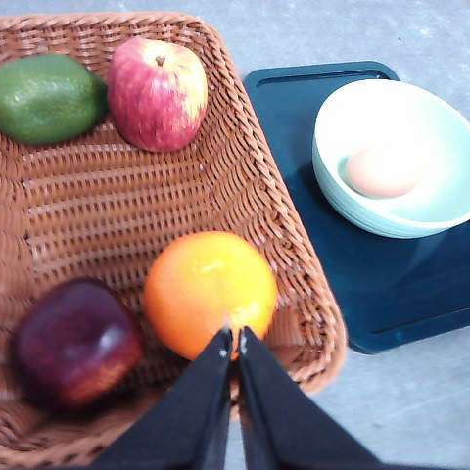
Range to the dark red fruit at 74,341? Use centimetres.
22 cm

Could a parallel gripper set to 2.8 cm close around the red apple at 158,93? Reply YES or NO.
NO

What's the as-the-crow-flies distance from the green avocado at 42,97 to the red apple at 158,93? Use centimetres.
8 cm

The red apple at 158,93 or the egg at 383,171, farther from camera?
The egg

